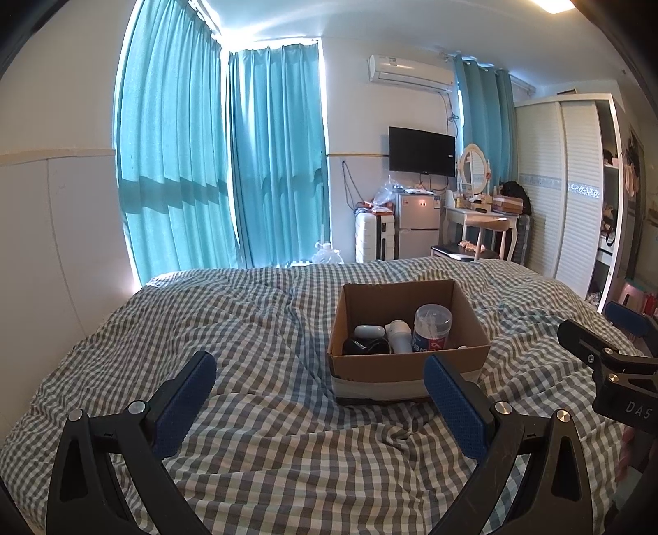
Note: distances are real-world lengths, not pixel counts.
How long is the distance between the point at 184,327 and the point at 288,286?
33.1 cm

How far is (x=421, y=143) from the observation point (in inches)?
79.40

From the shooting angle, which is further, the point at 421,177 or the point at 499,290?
the point at 421,177

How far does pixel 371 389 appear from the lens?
316 millimetres

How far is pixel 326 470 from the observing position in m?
0.20

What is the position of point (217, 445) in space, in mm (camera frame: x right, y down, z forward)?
(-98, 158, 195)

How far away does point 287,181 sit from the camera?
2280 millimetres

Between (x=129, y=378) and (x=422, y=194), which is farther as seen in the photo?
(x=422, y=194)

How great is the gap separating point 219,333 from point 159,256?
95.6 centimetres

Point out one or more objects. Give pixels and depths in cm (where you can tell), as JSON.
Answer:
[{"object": "bed", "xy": [255, 329], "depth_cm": 47.9}, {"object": "black pouch", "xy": [364, 347], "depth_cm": 38.2}, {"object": "white bottle", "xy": [400, 336], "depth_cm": 41.9}, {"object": "open cardboard box", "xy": [407, 366], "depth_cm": 29.2}, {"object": "clear tub", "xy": [431, 329]}]

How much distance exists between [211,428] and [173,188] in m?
1.36

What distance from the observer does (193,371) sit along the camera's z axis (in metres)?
0.08

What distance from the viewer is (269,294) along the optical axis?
2.120 feet

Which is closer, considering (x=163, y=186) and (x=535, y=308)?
(x=535, y=308)

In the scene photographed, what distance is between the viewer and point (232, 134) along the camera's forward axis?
1.99 metres

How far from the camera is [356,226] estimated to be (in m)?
2.28

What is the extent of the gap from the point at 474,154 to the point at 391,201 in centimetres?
116.9

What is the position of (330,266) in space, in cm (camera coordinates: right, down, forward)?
(3.4, -5.1, 79.3)
